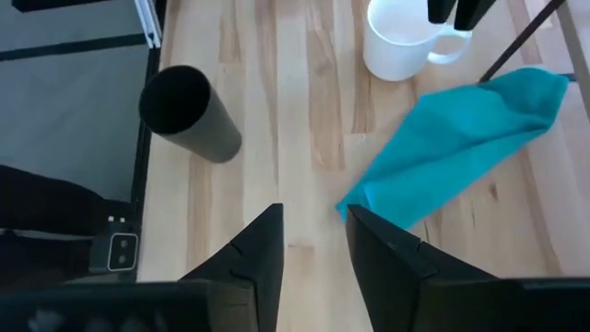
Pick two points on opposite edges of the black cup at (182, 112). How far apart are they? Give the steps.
Physical size: about 13.1 cm
Endpoints: (157, 74), (217, 163)
Apparent size = sqrt((217 - 157)^2 + (163 - 74)^2) = 107 px
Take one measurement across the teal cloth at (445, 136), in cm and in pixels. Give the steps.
Physical size: about 11.6 cm
Endpoints: (419, 99), (476, 179)
Apparent size = sqrt((476 - 419)^2 + (179 - 99)^2) = 98 px
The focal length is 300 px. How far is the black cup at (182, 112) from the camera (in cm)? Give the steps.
Depth = focal length * physical size / apparent size = 300 * 13.1 / 107 = 36.7 cm
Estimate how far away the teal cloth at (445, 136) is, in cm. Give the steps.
Depth = focal length * physical size / apparent size = 300 * 11.6 / 98 = 35.5 cm
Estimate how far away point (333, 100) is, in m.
0.41
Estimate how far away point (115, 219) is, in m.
0.38
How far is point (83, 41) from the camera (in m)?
1.62
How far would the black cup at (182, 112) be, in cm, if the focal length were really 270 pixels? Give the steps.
Depth = focal length * physical size / apparent size = 270 * 13.1 / 107 = 33.1 cm
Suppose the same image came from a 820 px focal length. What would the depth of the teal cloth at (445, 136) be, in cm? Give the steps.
Depth = focal length * physical size / apparent size = 820 * 11.6 / 98 = 97.1 cm
